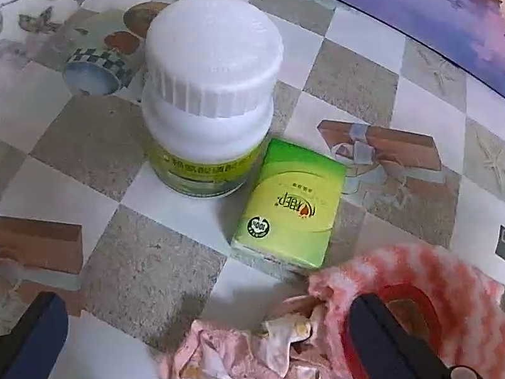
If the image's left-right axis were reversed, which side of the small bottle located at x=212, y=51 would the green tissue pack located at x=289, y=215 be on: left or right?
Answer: Left
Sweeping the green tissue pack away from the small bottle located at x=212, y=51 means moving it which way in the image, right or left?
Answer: Right
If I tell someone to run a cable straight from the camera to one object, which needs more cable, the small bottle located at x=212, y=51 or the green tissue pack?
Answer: The green tissue pack
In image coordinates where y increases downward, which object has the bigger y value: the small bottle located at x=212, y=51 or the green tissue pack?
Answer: The green tissue pack
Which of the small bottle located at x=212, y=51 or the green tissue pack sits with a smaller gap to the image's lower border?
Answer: The green tissue pack
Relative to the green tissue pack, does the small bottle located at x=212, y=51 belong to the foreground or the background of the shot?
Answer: The foreground
